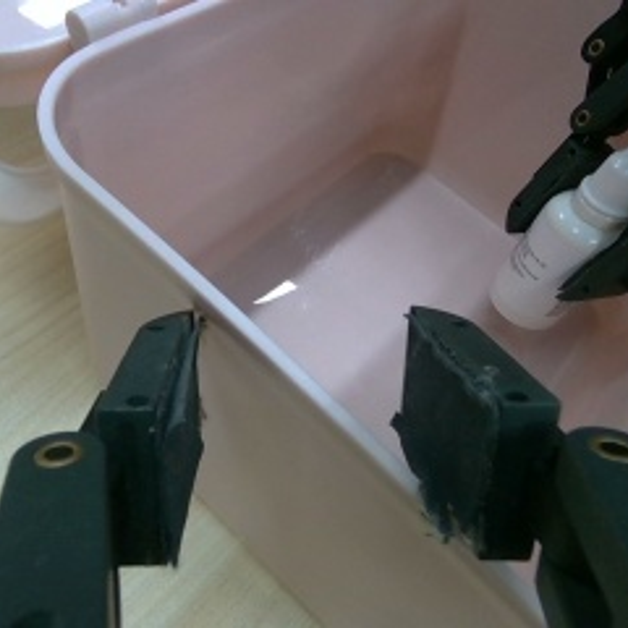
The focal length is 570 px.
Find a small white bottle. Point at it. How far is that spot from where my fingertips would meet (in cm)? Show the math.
Where the fingertips would meet: pixel (307, 352), depth ≈ 11.4 cm
Small white bottle: pixel (584, 215), depth ≈ 19.3 cm
Ahead = object depth - fingertip depth = 19.3 - 11.4 = 7.9 cm
Right of the fingertips ≈ 10.2 cm
Down from the fingertips ≈ -4.1 cm
Total distance = √(ahead² + right² + down²) = √(7.9² + 10.2² + (-4.1)²) = 13.5 cm
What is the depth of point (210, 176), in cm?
19.4
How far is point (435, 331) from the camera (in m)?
0.087
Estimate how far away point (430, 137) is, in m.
0.292
